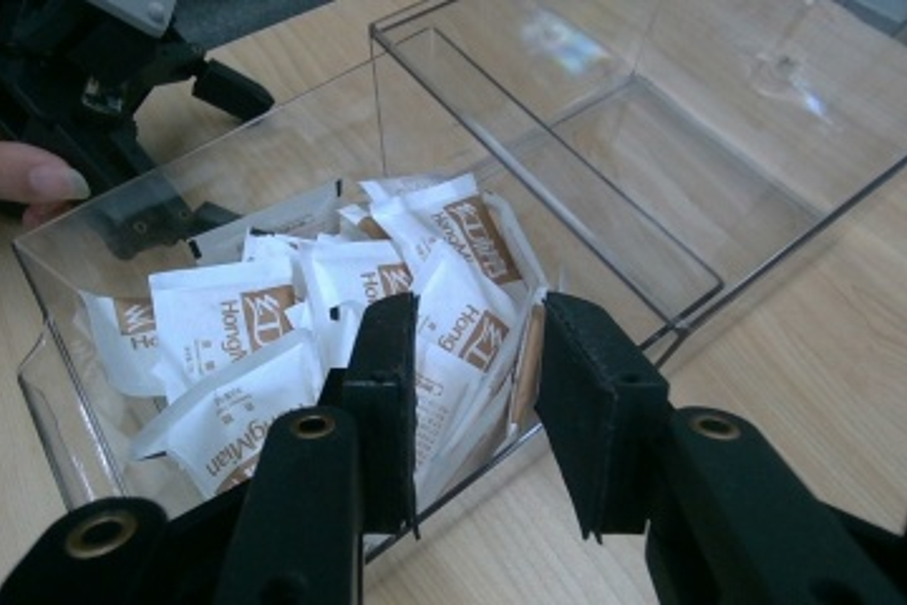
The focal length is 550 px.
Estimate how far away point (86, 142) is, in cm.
21.9
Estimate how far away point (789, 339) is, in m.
0.26
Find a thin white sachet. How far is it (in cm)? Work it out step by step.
Position in the image: (212, 427)
Edge pixels: (183, 462), (315, 356)
Size in pixels = √((315 − 183)² + (462 − 356)²) = 169 px
Real size ≈ 4.8 cm
Depth = focal length × real size ÷ size in pixels = 550 × 4.8 ÷ 169 = 15.6 cm
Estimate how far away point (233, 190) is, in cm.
21.6
